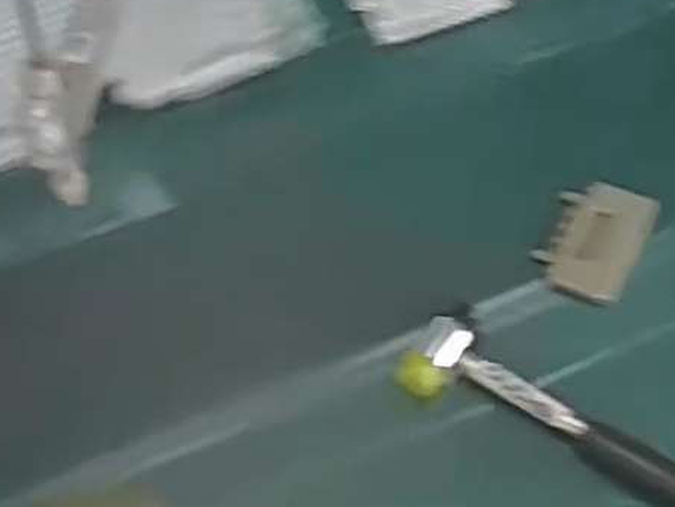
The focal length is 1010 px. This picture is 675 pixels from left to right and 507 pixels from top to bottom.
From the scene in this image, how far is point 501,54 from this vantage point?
1.194m

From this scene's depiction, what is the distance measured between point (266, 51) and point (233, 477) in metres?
0.661

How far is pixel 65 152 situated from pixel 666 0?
983mm

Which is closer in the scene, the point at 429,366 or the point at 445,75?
the point at 429,366

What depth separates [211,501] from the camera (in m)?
1.238

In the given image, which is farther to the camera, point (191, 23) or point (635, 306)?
point (635, 306)

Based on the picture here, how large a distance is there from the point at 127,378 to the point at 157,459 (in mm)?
119

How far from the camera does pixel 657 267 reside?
3.923ft

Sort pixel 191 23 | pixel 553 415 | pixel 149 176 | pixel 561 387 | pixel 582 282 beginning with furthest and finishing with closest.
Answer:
pixel 561 387 → pixel 149 176 → pixel 191 23 → pixel 582 282 → pixel 553 415

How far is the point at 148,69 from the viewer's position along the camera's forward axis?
78.2 cm

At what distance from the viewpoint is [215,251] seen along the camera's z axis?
3.957 feet

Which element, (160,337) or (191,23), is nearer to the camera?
(191,23)

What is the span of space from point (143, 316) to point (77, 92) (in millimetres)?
963

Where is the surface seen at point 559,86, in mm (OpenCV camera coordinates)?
(269, -202, 1201)

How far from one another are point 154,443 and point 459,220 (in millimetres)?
456

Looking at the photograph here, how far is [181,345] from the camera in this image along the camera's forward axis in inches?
49.29

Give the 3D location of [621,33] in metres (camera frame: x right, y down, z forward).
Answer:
(0.336, -0.260, 1.166)

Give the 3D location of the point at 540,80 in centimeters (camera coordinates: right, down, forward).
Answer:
(24.6, -21.0, 120.5)

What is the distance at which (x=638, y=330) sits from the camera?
122.3cm

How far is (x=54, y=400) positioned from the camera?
1.241 meters

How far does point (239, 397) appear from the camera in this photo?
4.086ft

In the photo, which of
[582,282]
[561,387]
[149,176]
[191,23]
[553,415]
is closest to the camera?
[553,415]

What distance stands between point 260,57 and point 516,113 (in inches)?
21.65
